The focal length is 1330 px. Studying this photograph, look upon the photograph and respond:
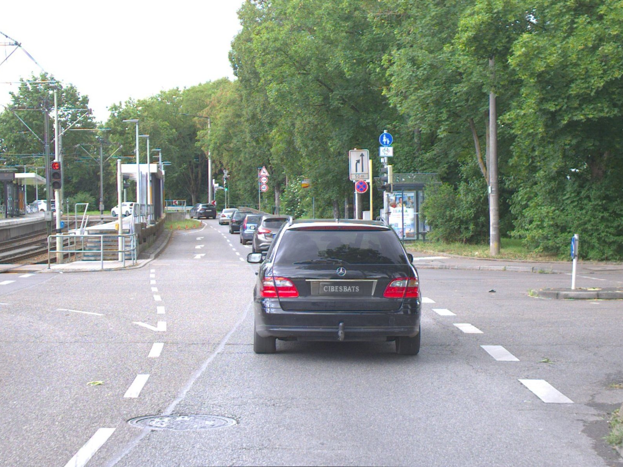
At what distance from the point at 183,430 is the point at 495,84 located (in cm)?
3426

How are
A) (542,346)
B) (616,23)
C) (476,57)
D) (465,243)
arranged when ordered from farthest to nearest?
(465,243) → (476,57) → (616,23) → (542,346)

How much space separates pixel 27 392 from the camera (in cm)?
1137

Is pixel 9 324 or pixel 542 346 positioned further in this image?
pixel 9 324

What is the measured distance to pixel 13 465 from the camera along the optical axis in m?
8.20

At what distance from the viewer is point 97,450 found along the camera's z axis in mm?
8760

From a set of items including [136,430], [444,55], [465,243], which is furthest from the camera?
[465,243]

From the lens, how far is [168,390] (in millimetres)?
11537

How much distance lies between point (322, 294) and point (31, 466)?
5.25 metres

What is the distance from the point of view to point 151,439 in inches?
362

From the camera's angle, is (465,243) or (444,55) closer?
(444,55)

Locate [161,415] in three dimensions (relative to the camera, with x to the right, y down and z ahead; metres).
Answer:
(-1.17, 1.40, 10.34)

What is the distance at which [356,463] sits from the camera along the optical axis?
832 cm

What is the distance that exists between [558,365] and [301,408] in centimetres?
420

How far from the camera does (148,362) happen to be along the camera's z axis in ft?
44.7

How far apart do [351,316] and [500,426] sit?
10.8 ft

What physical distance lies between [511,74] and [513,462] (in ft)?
103

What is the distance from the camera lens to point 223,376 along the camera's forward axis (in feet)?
41.7

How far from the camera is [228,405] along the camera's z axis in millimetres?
10806

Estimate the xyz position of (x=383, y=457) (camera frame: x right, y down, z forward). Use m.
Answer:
(0.47, 1.44, 8.65)

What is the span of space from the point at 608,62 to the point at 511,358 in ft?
73.0

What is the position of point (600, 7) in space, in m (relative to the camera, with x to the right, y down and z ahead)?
(8.25, -6.42, 38.30)

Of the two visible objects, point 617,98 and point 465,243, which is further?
point 465,243
